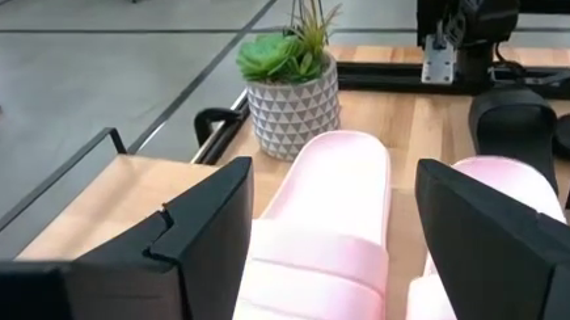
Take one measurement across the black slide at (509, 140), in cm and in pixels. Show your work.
Actual size ≈ 10.3 cm
Edges: (473, 141), (552, 139)
Size in pixels = √((552 − 473)² + (141 − 139)²) = 79 px
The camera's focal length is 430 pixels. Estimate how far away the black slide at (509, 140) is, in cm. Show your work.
Depth = focal length × actual size / size in pixels = 430 × 10.3 / 79 = 56.1 cm
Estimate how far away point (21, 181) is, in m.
2.082
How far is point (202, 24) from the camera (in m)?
3.576
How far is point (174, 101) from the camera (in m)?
2.545
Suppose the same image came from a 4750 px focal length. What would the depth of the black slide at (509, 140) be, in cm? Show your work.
Depth = focal length × actual size / size in pixels = 4750 × 10.3 / 79 = 619.3 cm
